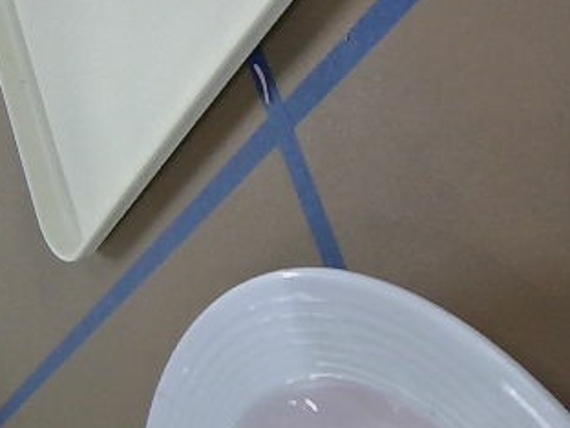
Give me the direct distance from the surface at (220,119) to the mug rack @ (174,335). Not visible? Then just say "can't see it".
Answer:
can't see it
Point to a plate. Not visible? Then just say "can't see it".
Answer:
(404,331)
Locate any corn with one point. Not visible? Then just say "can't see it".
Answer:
can't see it
